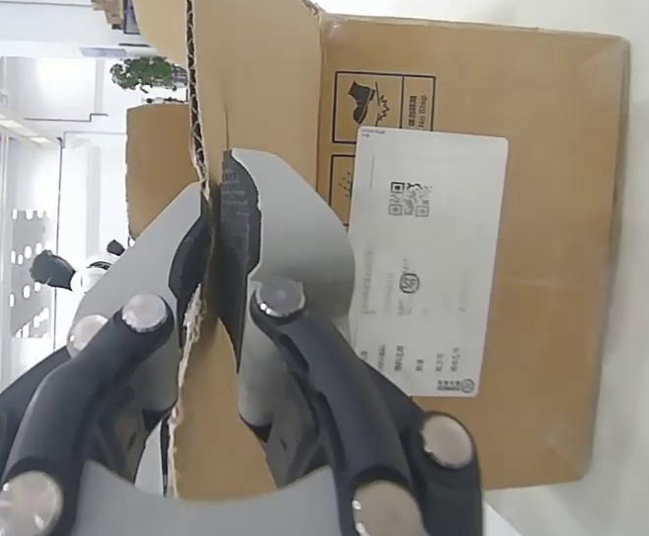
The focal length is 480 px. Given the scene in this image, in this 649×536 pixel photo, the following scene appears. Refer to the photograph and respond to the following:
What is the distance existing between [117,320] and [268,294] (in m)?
0.028

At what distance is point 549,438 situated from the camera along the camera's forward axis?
27.5 cm

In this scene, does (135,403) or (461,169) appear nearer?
(135,403)

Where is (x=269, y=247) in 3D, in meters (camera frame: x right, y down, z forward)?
(-0.012, -0.004, 0.100)

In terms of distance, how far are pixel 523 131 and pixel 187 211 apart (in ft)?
0.598

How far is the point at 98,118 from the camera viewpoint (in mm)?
6324

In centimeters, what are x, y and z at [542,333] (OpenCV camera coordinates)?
(10.4, 3.1, 26.1)

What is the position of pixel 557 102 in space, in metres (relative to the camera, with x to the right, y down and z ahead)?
(0.109, -0.078, 0.236)

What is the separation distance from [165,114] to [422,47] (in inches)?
13.14

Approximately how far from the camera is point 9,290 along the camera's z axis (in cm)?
646.7

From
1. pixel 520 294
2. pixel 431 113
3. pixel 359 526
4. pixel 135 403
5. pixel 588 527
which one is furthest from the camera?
pixel 588 527

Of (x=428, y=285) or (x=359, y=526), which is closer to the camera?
(x=359, y=526)

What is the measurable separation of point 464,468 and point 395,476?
0.013 meters

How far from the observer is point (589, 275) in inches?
10.22

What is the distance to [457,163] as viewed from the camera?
0.231m

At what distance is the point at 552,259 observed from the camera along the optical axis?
0.831ft

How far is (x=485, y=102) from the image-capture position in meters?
0.228

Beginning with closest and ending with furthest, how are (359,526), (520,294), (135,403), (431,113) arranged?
(359,526)
(135,403)
(431,113)
(520,294)

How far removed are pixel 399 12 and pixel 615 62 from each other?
0.272 meters

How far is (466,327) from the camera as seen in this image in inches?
9.87

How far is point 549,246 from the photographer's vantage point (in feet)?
0.824

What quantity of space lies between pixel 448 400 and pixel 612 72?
17.6 centimetres
